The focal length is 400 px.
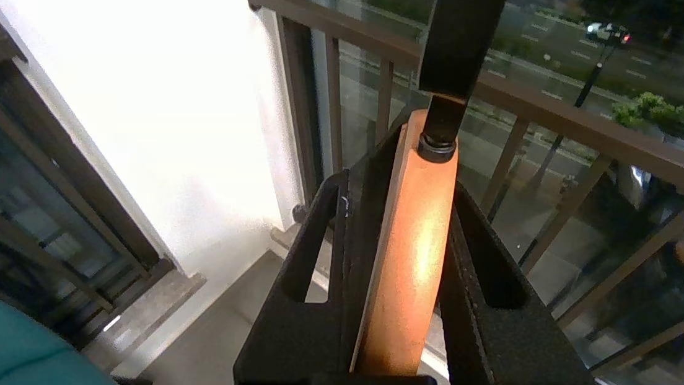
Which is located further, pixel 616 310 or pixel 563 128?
pixel 616 310

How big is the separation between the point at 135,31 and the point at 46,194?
472 mm

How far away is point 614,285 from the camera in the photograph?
27.91 inches

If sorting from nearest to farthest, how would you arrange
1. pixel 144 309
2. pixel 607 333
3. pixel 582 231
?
pixel 582 231
pixel 607 333
pixel 144 309

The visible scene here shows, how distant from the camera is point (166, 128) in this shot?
995 millimetres

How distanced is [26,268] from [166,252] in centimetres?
34.9

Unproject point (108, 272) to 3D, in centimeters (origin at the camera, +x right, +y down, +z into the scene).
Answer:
(-71.6, 24.5, 125.1)

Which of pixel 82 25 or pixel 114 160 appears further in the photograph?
pixel 114 160

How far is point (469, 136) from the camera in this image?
716 mm

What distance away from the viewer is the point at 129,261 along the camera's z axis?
1.277 m

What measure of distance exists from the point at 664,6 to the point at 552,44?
0.417ft

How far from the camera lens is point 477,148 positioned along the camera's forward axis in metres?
0.715

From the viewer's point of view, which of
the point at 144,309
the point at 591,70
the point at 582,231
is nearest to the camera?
the point at 591,70

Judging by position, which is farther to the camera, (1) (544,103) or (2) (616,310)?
(2) (616,310)

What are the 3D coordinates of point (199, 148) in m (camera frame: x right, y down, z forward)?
(-0.384, -0.119, 1.103)

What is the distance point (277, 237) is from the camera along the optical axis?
5.154ft

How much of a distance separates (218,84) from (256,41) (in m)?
0.144

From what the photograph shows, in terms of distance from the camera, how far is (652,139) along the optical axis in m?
0.495

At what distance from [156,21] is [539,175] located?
79.4 cm

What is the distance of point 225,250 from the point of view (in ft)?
4.719

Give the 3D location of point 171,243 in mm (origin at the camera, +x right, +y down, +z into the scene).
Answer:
(-514, 152, 1230)

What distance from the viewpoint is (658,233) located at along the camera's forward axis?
1.953ft

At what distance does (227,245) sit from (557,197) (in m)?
1.091
